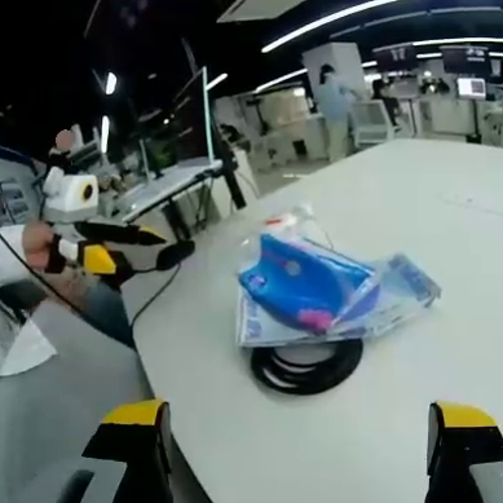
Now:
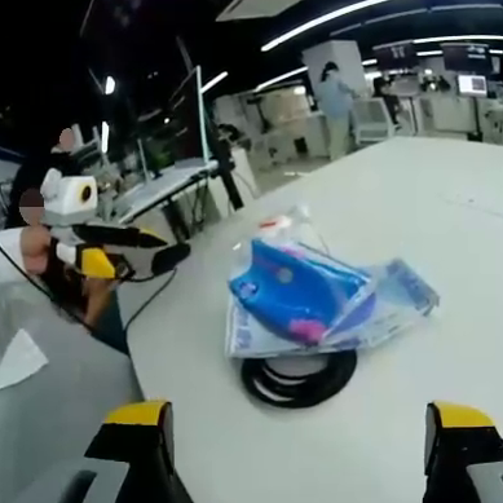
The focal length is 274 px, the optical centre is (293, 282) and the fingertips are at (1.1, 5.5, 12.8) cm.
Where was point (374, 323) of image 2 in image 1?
[378, 313]
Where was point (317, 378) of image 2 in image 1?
[325, 366]
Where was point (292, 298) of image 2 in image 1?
[300, 289]
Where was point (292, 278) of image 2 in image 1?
[300, 271]
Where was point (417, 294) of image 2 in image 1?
[418, 286]
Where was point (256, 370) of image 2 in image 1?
[265, 359]
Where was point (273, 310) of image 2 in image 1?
[282, 302]
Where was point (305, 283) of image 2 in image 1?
[313, 276]
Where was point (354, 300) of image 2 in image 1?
[360, 291]
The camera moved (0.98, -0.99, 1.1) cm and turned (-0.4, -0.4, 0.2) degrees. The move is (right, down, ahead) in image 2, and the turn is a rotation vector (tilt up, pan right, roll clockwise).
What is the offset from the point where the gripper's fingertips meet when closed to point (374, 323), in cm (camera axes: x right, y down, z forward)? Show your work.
Match in image 1: (378, 313)
Lens distortion: too large to triangulate
Depth ≈ 25.1 cm
Right of the camera ≈ 7.7 cm
Down from the camera ≈ 4.0 cm
From the fingertips = (right, down, depth) - fingertips = (7.7, 4.0, 25.1) - (1.1, 5.5, 12.8) = (6.6, -1.5, 12.3) cm
Is that point where the fingertips would close? no
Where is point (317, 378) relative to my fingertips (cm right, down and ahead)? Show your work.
Match in image 1: (325, 366)
Lens distortion: too large to triangulate
Depth ≈ 23.5 cm
Right of the camera ≈ 2.2 cm
Down from the camera ≈ 8.7 cm
From the fingertips = (right, down, depth) - fingertips = (2.2, 8.7, 23.5) - (1.1, 5.5, 12.8) = (1.1, 3.2, 10.7) cm
Is that point where the fingertips would close? no
